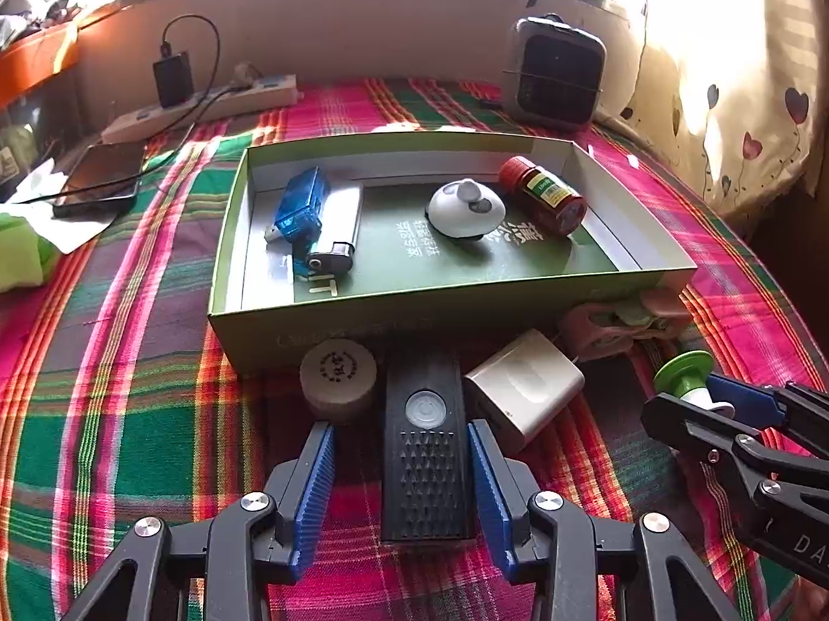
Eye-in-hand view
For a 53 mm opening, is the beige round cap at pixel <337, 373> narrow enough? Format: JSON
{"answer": true}
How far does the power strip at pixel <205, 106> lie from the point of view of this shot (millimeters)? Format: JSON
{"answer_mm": 309}
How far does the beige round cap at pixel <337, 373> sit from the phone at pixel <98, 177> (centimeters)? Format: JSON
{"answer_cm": 29.4}
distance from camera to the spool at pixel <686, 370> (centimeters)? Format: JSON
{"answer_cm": 12.7}
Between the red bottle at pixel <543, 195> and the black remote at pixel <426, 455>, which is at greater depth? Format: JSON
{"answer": "red bottle"}
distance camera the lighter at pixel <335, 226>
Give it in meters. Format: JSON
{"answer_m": 0.187}
